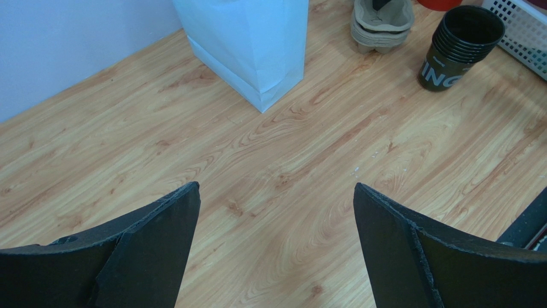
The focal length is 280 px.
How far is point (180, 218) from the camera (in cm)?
11.9
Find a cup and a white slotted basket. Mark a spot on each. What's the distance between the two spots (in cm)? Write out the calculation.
Cup: pixel (470, 31), depth ~ 46.1 cm
White slotted basket: pixel (523, 43), depth ~ 51.5 cm
Difference across the image ~ 13.7 cm
Depth difference = 51.5 - 46.1 = 5.4 cm
Total distance = sqrt(difference across the image**2 + depth difference**2) = sqrt(13.7**2 + 5.4**2) = 14.7 cm
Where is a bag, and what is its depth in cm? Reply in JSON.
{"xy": [245, 33], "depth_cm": 36.0}
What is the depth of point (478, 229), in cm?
41.5
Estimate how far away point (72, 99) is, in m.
0.546
